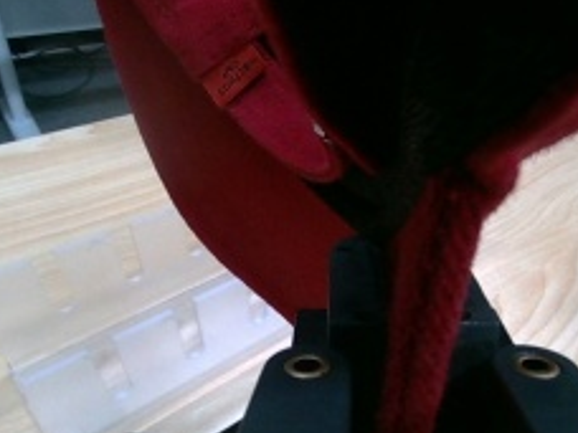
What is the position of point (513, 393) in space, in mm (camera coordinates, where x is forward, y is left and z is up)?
(68, -29, -23)

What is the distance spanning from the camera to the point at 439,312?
68 millimetres

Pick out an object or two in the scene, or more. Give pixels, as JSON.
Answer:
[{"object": "clear plastic rack", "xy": [120, 325]}]

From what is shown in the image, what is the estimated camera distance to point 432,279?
0.221 feet

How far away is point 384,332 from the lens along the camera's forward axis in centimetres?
8.0

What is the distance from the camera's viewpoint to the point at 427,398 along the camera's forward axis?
0.238 feet

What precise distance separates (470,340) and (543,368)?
0.011 metres

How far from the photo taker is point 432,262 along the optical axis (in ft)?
0.219

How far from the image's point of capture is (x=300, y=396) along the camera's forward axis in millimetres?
69

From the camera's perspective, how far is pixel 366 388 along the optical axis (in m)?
0.082

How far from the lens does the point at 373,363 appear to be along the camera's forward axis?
8.1 centimetres

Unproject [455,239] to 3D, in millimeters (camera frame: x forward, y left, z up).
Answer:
(65, -20, -3)
